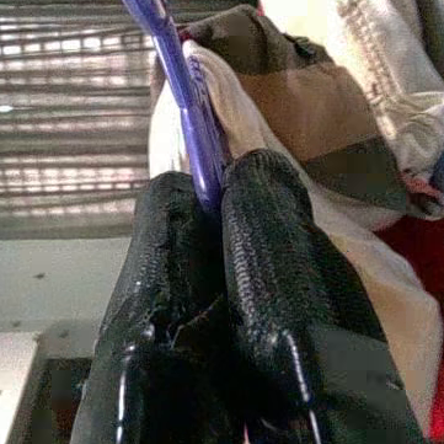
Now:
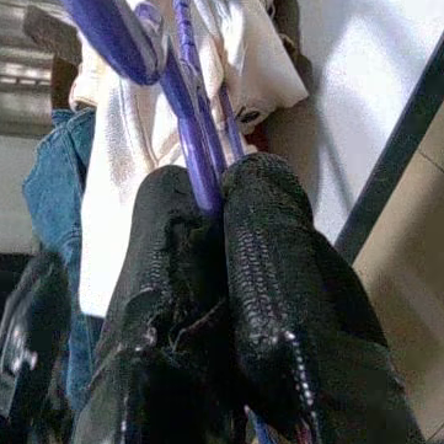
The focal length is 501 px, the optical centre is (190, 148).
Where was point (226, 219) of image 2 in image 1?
on the gripper
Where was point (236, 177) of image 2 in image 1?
on the gripper
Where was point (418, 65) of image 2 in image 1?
out of view
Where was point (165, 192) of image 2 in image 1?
on the gripper
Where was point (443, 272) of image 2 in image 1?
out of view
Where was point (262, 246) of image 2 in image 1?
on the gripper
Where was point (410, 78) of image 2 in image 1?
out of view
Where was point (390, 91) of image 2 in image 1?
out of view
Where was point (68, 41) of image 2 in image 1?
hidden
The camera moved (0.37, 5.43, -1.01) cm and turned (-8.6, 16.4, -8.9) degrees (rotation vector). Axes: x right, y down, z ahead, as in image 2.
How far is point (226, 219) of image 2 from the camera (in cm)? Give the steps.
Match in image 1: it moves with the camera, so can't triangulate
Depth: about 7.5 cm
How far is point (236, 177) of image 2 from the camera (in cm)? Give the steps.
Match in image 1: it moves with the camera, so can't triangulate
Depth: about 8.0 cm
